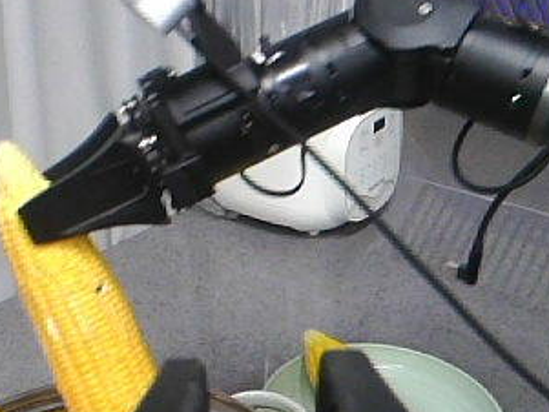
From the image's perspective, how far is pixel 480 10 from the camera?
1.571 ft

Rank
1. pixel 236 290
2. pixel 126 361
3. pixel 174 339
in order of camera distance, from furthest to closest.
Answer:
1. pixel 236 290
2. pixel 174 339
3. pixel 126 361

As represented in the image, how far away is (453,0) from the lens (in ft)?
1.560

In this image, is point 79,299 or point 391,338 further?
point 391,338

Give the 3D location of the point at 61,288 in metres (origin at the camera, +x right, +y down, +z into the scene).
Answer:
(-0.110, 0.043, 0.466)

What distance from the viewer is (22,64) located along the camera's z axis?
848mm

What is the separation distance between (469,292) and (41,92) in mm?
490

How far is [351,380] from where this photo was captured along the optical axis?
0.108 m

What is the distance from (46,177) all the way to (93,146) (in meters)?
0.032

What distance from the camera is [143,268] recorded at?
99.2 centimetres

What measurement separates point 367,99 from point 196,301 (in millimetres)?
492

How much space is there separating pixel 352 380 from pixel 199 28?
1.220ft

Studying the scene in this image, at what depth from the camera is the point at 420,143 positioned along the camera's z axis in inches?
53.47

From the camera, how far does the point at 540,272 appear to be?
1.010m

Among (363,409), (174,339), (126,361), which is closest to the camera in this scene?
(363,409)

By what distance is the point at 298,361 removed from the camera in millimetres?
792

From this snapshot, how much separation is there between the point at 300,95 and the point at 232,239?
600 millimetres

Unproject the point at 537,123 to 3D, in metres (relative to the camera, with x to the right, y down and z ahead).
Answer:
(0.134, -0.042, 0.463)

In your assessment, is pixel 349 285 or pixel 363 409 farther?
pixel 349 285

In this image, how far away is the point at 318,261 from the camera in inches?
40.05

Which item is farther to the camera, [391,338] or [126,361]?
[391,338]

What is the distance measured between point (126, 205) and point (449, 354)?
479 mm

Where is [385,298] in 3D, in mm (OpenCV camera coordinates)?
(116, 97, 950)
